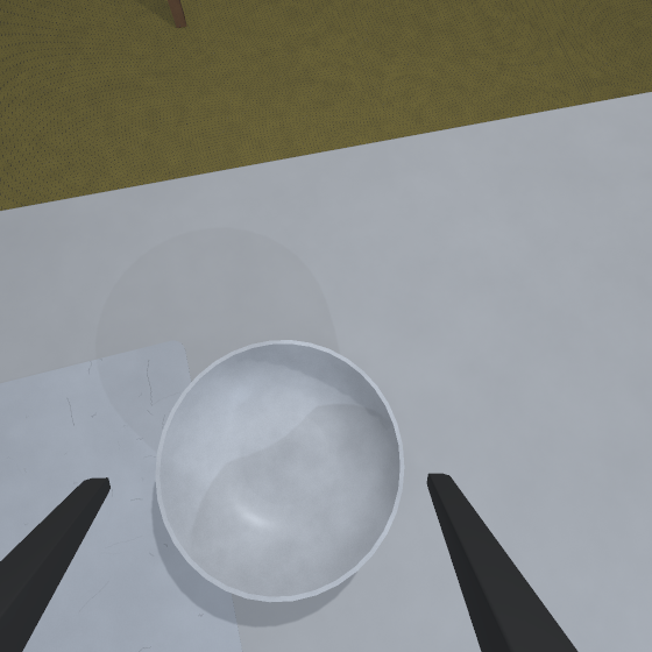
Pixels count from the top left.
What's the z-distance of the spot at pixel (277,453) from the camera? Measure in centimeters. 31.7 cm.
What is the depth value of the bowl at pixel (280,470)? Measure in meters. 0.313 m.
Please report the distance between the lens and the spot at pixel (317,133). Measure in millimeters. 1443 mm.
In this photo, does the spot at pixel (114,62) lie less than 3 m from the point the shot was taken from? Yes.
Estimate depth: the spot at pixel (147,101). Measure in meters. 1.453 m.
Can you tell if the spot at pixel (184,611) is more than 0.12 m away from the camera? Yes.
